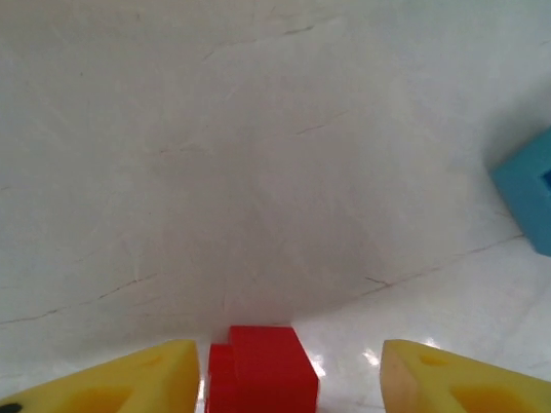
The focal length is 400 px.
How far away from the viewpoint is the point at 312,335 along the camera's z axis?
0.12m

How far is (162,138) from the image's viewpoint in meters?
0.11

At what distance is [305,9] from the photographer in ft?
0.37

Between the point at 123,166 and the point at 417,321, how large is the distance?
3.95 inches

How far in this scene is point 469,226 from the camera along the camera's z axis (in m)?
0.13

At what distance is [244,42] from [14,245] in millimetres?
81

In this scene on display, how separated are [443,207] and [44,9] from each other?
0.12m

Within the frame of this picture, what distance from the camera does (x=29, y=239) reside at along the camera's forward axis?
10.7cm

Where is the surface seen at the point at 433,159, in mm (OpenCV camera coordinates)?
(49, -14, 123)

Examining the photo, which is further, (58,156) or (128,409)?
(58,156)

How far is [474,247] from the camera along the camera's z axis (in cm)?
12.8

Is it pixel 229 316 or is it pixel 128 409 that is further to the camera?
pixel 229 316

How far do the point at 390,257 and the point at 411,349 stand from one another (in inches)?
1.80

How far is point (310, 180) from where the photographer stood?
0.12 metres

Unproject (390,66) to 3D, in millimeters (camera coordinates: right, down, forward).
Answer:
(34, -41, 118)

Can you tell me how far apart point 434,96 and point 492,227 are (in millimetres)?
47

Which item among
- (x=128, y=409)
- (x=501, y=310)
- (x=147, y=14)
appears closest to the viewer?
(x=128, y=409)

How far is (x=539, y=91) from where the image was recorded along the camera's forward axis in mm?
127

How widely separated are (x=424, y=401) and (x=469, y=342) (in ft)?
0.26

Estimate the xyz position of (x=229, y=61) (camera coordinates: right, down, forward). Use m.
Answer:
(-0.012, -0.040, 0.110)

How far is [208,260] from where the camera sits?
0.377 ft

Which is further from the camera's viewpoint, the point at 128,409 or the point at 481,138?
the point at 481,138

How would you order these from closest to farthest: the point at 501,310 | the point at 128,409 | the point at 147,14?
the point at 128,409 < the point at 147,14 < the point at 501,310
